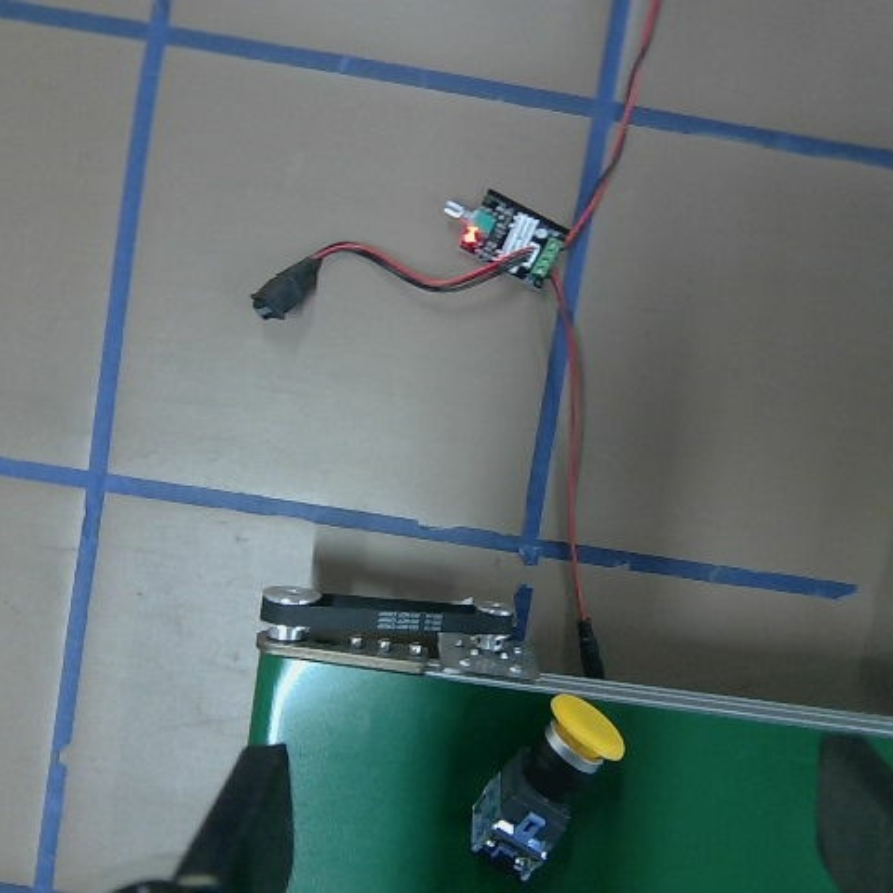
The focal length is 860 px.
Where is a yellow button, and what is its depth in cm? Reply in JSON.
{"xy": [583, 726], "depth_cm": 38.1}
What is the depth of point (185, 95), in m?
0.457
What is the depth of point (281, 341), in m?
0.466
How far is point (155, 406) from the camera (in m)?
0.467
